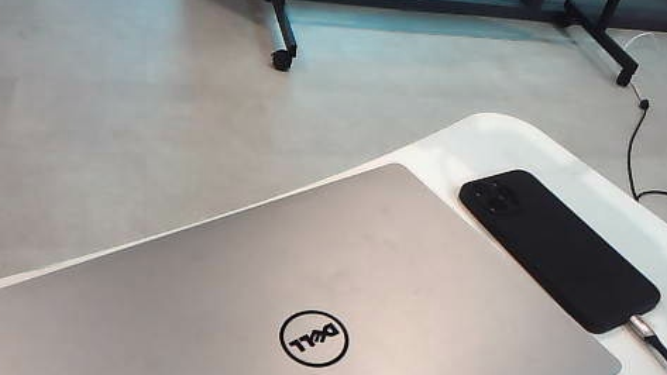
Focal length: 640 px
To pick up the Dell logo at (x=312, y=334), how wide is it across, in centimeters? 4 cm
Identify whichever of the Dell logo at (x=312, y=334) and the black phone lies farther from the camera. The black phone
